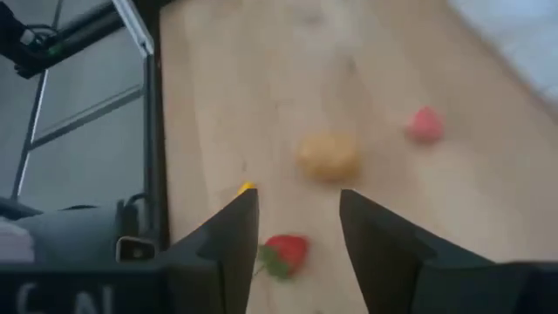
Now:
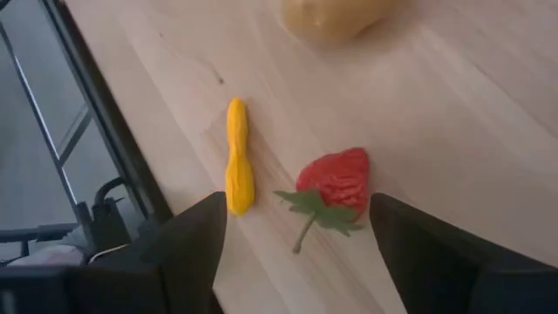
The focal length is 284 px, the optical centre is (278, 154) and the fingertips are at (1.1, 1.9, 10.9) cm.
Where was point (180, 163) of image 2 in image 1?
[192, 203]
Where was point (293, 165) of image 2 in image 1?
[267, 231]
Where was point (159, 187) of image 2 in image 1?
[168, 212]
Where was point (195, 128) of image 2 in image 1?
[214, 187]
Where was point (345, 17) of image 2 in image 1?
[323, 172]
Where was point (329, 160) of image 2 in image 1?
[286, 238]
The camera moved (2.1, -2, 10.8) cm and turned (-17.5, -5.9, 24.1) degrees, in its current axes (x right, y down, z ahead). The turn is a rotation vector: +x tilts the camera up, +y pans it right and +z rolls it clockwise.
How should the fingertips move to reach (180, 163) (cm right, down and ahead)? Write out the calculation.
Match in image 1: (192, 203)
Lens distortion: small
Corrected for the turn = (192, 203) rotated by (17.5, 5.9, -24.1) degrees = (232, 142)
Shift in x = 232 - 180 = 52 px
Pixels from centre = 232 - 278 = -46 px
Depth = (focal length × move right - pixels from centre × move ahead) / shift = (284 × 2.1 - (-46) × 10.8) / 52 = (596.4 - (-496.8)) / 52 = 1093.2 / 52 = 21.0 cm
Right of the camera = (x - centre x) × depth / focal length = (180 - 278) × 21.0 / 284 = -7.2 cm
Down from the camera = (y - centre y) × depth / focal length = (163 - 154) × 21.0 / 284 = 0.7 cm
Offset = (right, down, depth) - fingertips = (-7.2, 0.7, 21.0) - (1.1, 1.9, 10.9) = (-8.3, -1.2, 10.1) cm
Would the fingertips close on that exact spot? no
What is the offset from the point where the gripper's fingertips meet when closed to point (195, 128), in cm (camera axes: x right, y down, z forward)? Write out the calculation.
Match in image 1: (214, 187)
Lens distortion: small
Corrected for the turn = (214, 187) rotated by (17.5, 5.9, -24.1) degrees = (244, 119)
Shift in x = 244 - 195 = 49 px
Pixels from centre = 244 - 278 = -34 px
Depth = (focal length × move right - pixels from centre × move ahead) / shift = (284 × 2.1 - (-34) × 10.8) / 49 = (596.4 - (-367.2)) / 49 = 963.6 / 49 = 19.7 cm
Right of the camera = (x - centre x) × depth / focal length = (195 - 278) × 19.7 / 284 = -5.8 cm
Down from the camera = (y - centre y) × depth / focal length = (128 - 154) × 19.7 / 284 = -1.8 cm
Offset = (right, down, depth) - fingertips = (-5.8, -1.8, 19.7) - (1.1, 1.9, 10.9) = (-6.9, -3.7, 8.8) cm
Would the fingertips close on that exact spot? no
